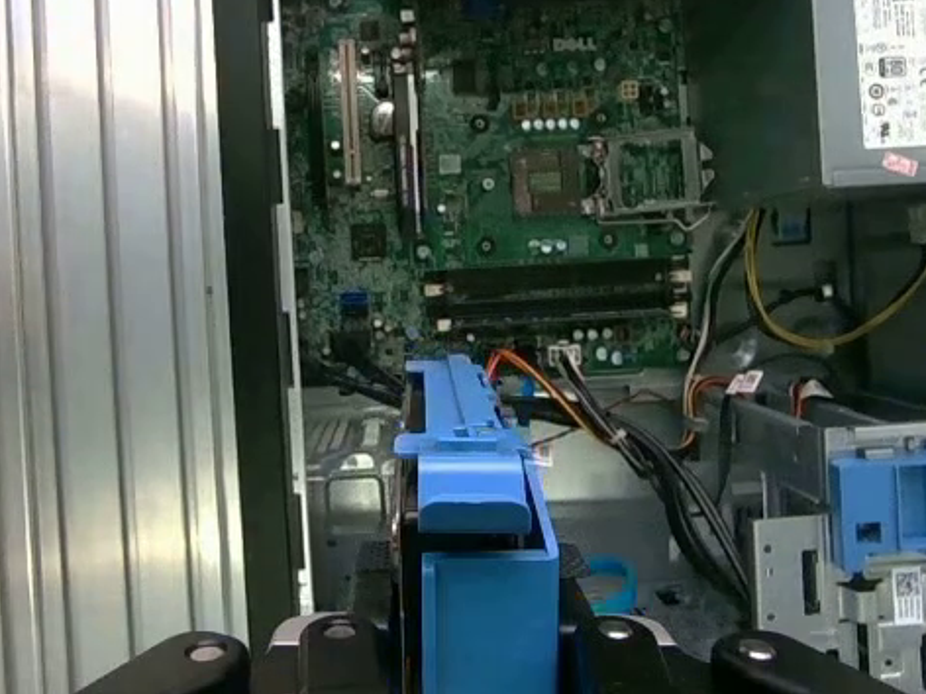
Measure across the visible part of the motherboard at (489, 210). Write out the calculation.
Actual size ≈ 20.7 cm
Edges: (487, 349), (494, 12)
Size in pixels = √((494 − 487)² + (349 − 12)²) = 337 px
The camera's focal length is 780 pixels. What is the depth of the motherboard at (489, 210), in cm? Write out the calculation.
Depth = focal length × actual size ÷ size in pixels = 780 × 20.7 ÷ 337 = 47.9 cm
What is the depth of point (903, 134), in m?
0.338
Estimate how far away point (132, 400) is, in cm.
49.3
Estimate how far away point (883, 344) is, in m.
0.451
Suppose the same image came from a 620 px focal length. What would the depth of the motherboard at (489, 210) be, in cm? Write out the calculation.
Depth = focal length × actual size ÷ size in pixels = 620 × 20.7 ÷ 337 = 38.1 cm
